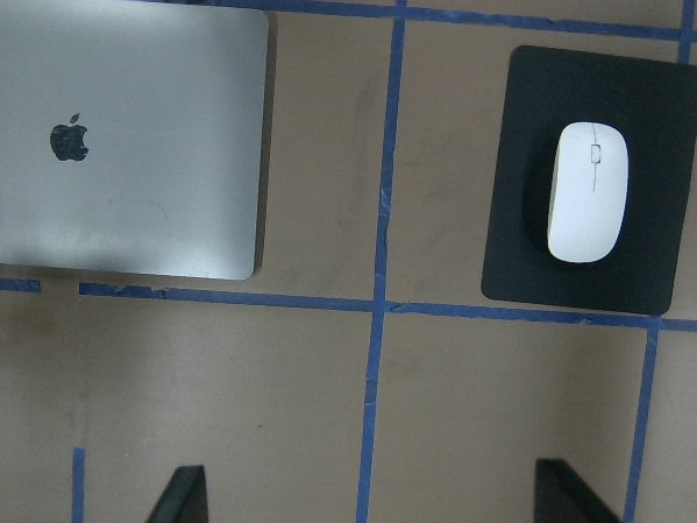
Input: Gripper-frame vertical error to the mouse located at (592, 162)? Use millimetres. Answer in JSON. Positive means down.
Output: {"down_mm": -119}
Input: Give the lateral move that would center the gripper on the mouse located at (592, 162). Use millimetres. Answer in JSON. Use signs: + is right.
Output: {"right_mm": 195}
